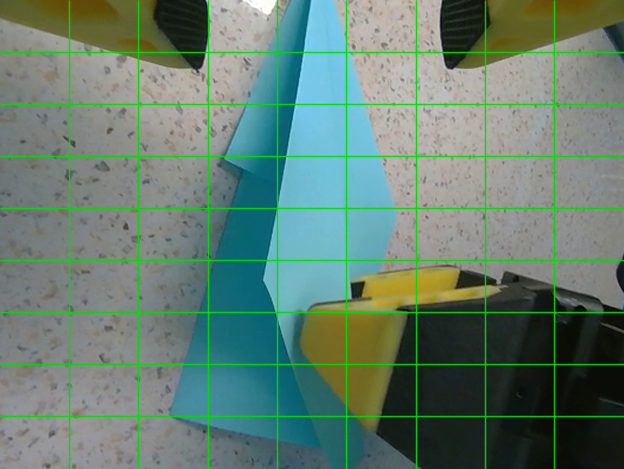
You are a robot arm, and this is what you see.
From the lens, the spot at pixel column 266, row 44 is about 18 cm away.
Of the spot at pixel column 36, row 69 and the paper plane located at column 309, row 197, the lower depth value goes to the spot at pixel column 36, row 69.
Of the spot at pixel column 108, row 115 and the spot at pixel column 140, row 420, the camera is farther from the spot at pixel column 140, row 420.
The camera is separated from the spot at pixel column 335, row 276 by 18 cm.
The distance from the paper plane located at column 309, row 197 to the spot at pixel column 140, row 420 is 10 cm.
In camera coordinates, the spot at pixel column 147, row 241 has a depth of 16 cm.
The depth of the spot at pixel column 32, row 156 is 14 cm.
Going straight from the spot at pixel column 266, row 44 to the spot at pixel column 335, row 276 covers 9 cm.
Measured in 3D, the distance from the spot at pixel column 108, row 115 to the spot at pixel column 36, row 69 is 2 cm.
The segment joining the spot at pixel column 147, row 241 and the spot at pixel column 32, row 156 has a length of 4 cm.
